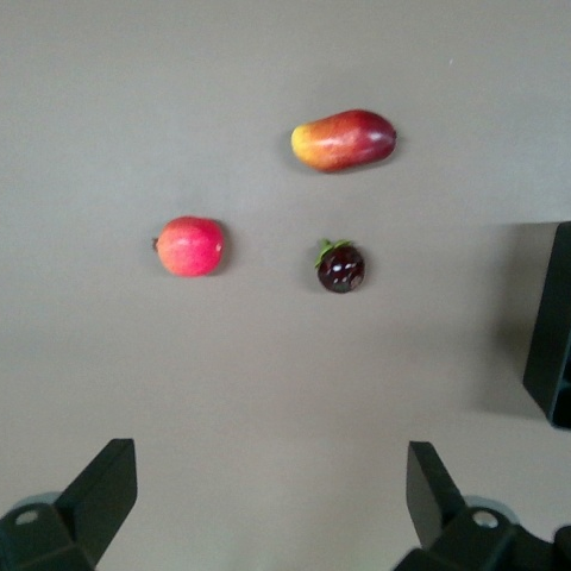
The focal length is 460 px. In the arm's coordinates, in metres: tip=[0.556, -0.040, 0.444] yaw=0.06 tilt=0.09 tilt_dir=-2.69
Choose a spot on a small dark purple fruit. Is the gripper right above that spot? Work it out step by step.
Small dark purple fruit: at (339, 264)
Where the gripper would land: (319, 296)
Offset right in the image ≈ 0.027 m
Offset up in the image ≈ 0.044 m
Image right, in the arm's axes = (cos(yaw), sin(yaw)) = (cos(0.06), sin(0.06)) = (0.998, 0.060)
Image up, in the arm's axes = (-sin(yaw), cos(yaw)) = (-0.060, 0.998)
Move = offset right * image right + offset up * image up = 0.027 * (0.998, 0.060) + 0.044 * (-0.060, 0.998) = (0.024, 0.046) m
Target = tip + move = (0.556, -0.040) + (0.024, 0.046) = (0.580, 0.006) m
Length of the move = sqrt(0.024^2 + 0.046^2) = 0.052 m
Lined up (within 0.02 m)? 0.052 >= 0.02, so no
